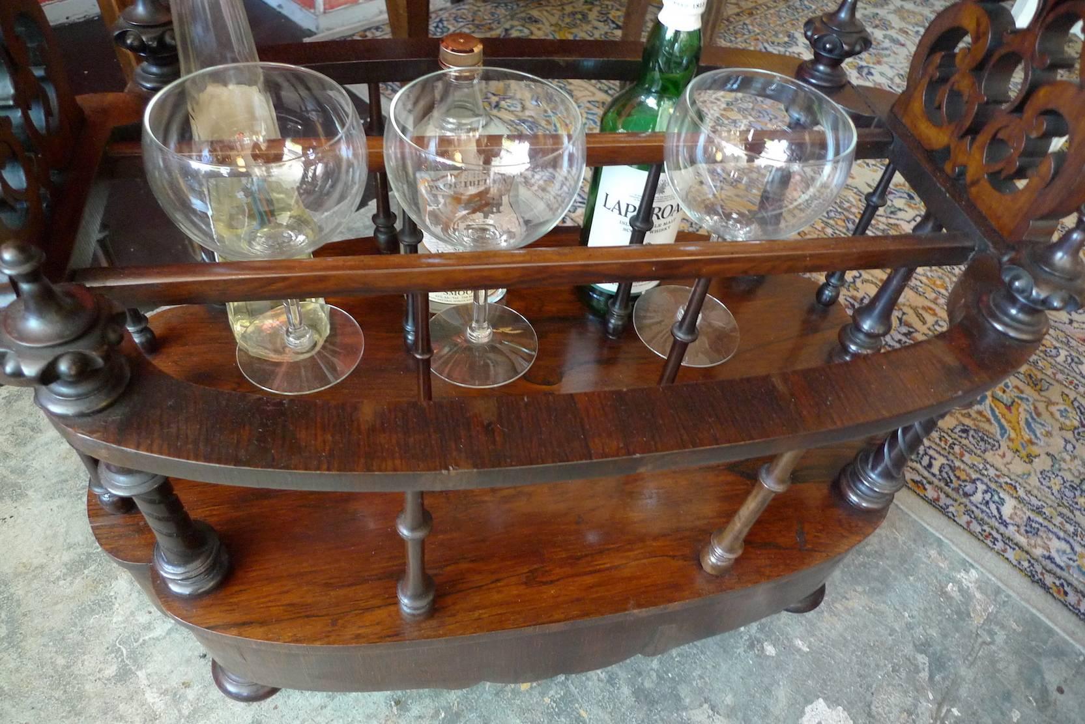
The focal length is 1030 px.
Q1. the wine glass at x=264, y=197 broader than 190 mm
Return a boolean.
A1. False

Q2. From end to end, how long is the curved wooden edge at x=515, y=425, in mm?
A2. 422 mm or so.

Q3. how big is the wine glass at x=264, y=197 lengthwise
Give it in mm.
A3. Around 170 mm long.

Q4. The length of the wine glass foot at x=304, y=363 is what, in mm?
A4. It's 77 mm long.

Q5. For this photo, is the bun foot at x=239, y=685 or the lower wooden shelf at x=495, y=577 closer to the camera?
A5. I'd say the lower wooden shelf.

